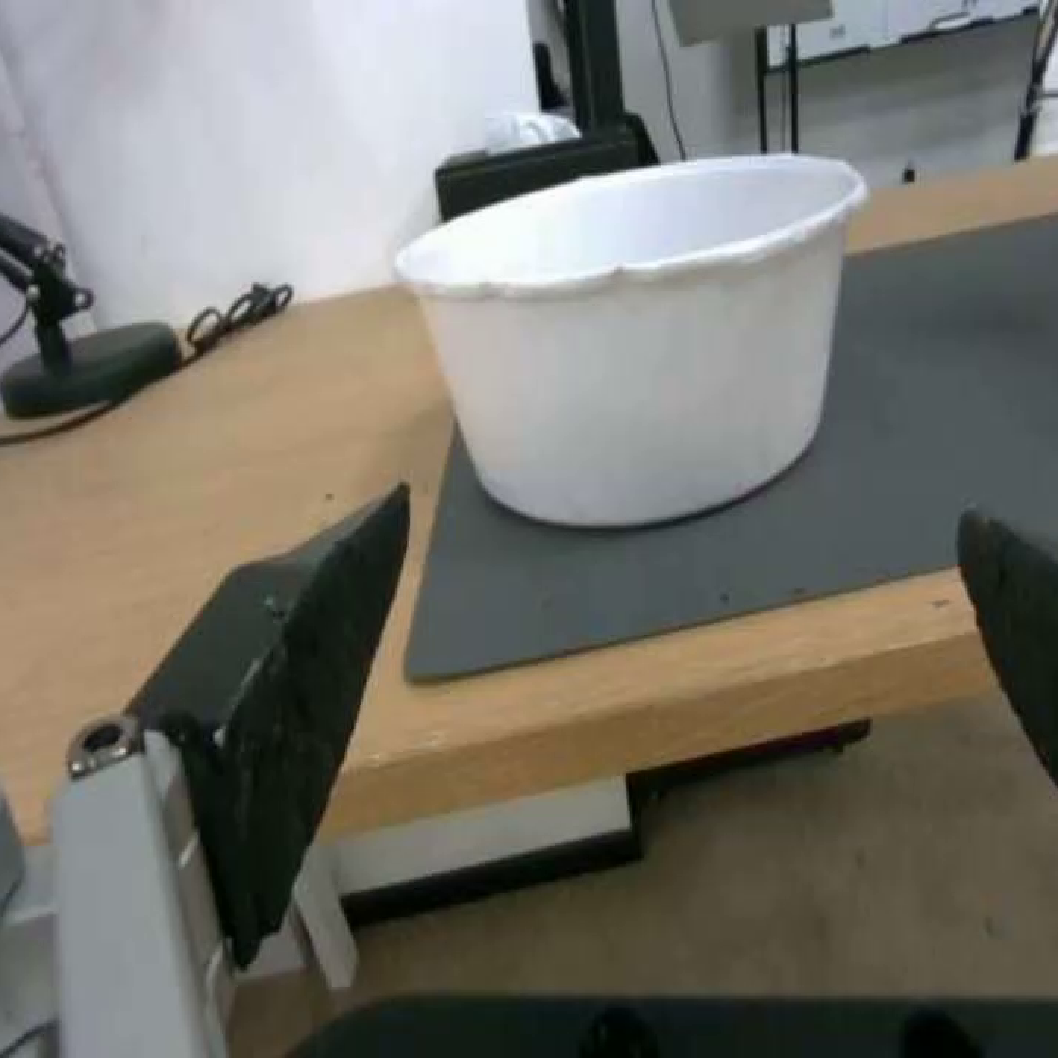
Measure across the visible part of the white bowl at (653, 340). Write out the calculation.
Physical size ≈ 17.5 cm
Edges: (452, 398), (836, 289)
Size in the image = √((836 - 452)² + (398 - 289)²) = 399 px
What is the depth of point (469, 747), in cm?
24.1
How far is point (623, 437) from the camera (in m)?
0.29
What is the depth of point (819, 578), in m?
0.27
